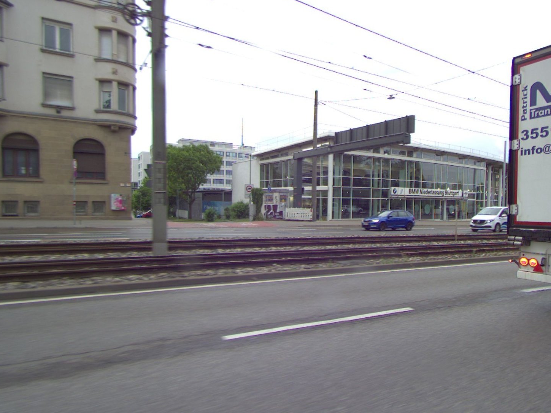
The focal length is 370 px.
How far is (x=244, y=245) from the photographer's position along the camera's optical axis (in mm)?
12706

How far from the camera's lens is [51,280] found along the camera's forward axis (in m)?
6.72

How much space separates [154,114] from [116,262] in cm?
409

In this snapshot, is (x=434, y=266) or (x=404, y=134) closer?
(x=434, y=266)

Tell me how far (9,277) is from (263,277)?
470cm

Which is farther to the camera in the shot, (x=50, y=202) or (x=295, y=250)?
(x=50, y=202)

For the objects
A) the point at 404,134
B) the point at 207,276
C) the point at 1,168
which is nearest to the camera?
the point at 207,276

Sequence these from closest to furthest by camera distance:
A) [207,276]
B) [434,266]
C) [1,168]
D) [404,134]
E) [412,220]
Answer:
1. [207,276]
2. [434,266]
3. [404,134]
4. [1,168]
5. [412,220]

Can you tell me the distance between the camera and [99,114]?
986 inches

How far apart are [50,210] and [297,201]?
1814cm

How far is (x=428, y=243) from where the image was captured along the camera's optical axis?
13804mm

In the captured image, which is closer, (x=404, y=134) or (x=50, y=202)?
(x=404, y=134)

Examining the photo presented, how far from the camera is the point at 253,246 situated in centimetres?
1258

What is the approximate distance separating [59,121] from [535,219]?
26257 millimetres

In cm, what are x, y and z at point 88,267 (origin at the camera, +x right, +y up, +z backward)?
(-375, -118, -775)

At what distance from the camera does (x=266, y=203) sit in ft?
106

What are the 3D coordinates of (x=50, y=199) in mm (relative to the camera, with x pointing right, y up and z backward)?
(-13968, 426, -24180)

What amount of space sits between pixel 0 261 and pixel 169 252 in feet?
11.4

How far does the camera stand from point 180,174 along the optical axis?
6562 cm

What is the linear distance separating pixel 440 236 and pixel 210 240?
1136cm

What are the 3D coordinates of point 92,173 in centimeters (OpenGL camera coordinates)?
(-1203, 208, -2549)

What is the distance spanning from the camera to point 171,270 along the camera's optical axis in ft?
26.3

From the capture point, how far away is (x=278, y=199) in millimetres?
32833
